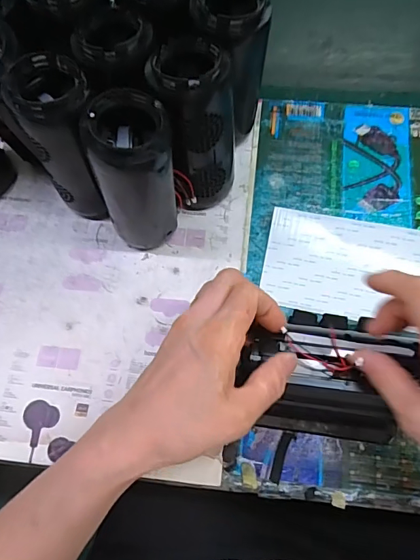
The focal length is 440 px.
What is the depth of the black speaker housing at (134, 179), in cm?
36.4
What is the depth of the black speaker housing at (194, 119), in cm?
37.7
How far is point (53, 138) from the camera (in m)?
0.35
